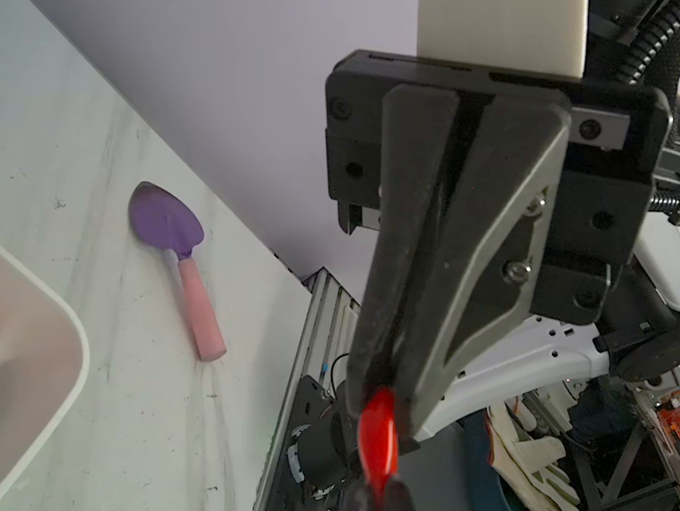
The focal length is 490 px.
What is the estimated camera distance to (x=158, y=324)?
1.670 feet

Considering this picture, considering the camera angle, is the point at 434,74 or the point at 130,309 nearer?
the point at 434,74

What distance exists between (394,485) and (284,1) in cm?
62.6

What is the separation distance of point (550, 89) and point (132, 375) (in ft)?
1.404

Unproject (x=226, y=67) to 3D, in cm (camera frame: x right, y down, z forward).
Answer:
(-14.9, -23.6, 66.7)

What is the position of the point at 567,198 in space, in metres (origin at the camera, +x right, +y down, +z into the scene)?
(0.071, -0.017, 0.146)

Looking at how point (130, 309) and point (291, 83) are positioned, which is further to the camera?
point (291, 83)

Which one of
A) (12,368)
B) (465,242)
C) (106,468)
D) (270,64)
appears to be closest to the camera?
(465,242)

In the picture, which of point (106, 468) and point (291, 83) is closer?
point (106, 468)

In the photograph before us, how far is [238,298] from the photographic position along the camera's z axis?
2.021ft

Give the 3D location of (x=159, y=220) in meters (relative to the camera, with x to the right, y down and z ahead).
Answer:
(-0.193, -0.037, 0.556)

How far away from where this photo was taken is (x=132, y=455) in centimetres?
42.3

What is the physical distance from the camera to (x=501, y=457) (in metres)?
0.791

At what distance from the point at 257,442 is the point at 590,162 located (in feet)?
1.528

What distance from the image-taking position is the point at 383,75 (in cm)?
14.4

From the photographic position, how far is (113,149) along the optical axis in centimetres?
57.9

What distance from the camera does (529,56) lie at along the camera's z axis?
0.139m

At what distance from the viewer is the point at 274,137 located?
709 millimetres

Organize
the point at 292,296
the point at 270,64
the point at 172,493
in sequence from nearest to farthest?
the point at 172,493, the point at 270,64, the point at 292,296

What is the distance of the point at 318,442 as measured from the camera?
52.2cm

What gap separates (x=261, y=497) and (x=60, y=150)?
0.380 m

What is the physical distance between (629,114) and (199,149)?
672 millimetres

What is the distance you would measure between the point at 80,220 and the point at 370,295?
46.7cm
